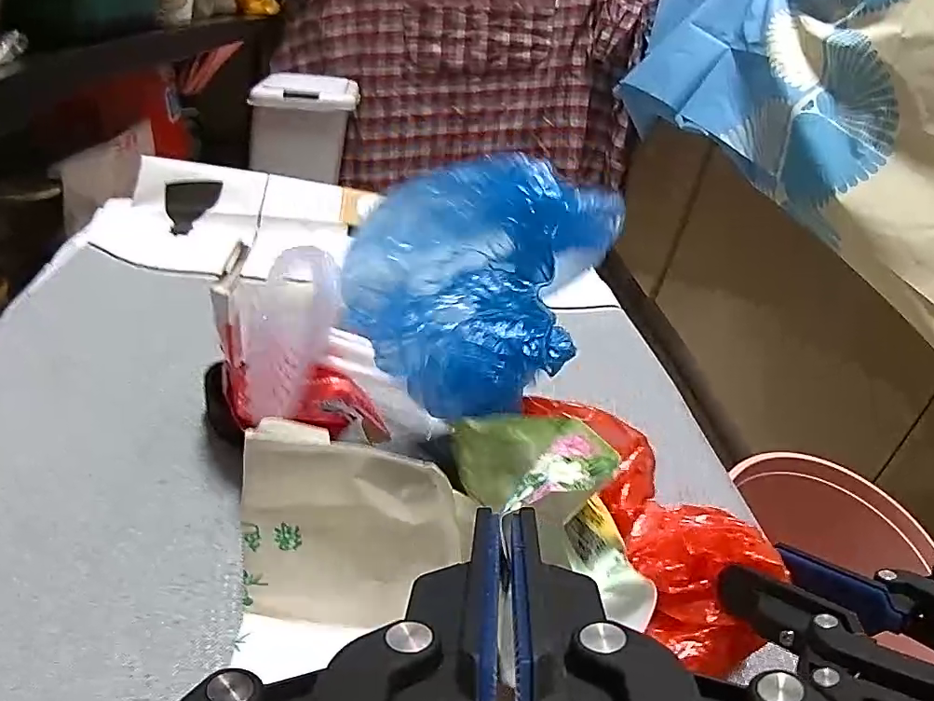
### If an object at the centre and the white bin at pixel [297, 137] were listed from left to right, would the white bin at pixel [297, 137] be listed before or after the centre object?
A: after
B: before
B

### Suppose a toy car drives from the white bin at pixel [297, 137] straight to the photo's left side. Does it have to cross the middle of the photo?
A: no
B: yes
A

